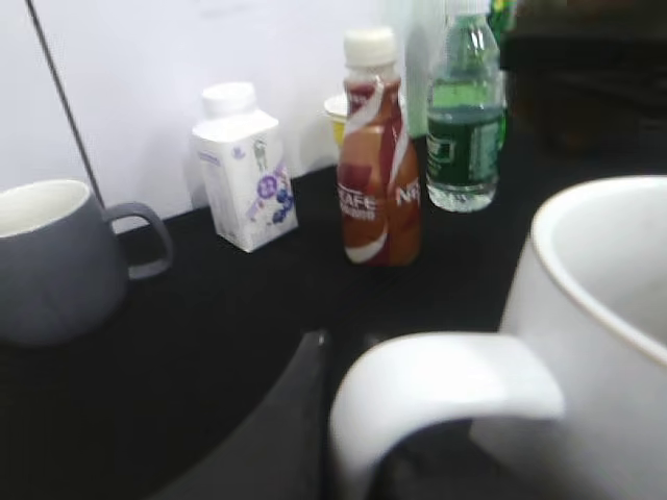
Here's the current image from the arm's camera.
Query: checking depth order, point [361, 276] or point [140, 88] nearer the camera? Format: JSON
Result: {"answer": "point [361, 276]"}
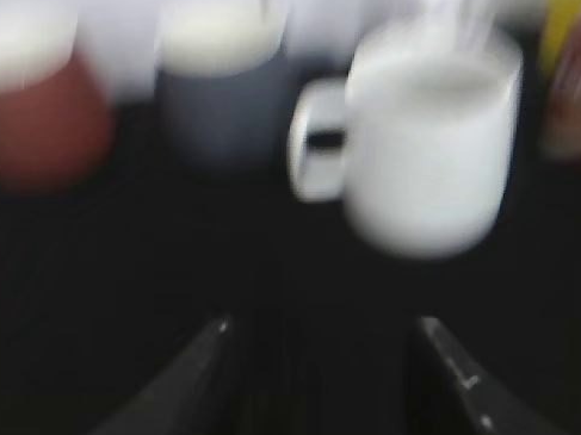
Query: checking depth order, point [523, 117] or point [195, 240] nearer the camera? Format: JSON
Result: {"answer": "point [195, 240]"}
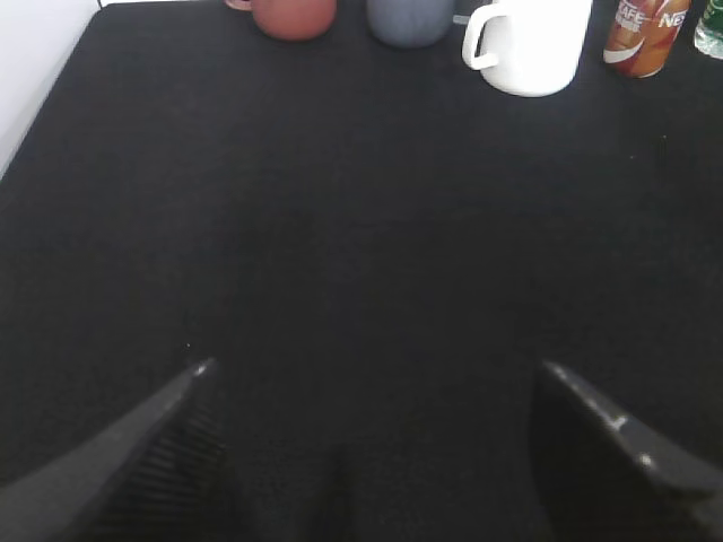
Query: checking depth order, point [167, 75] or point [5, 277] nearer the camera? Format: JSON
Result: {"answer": "point [5, 277]"}
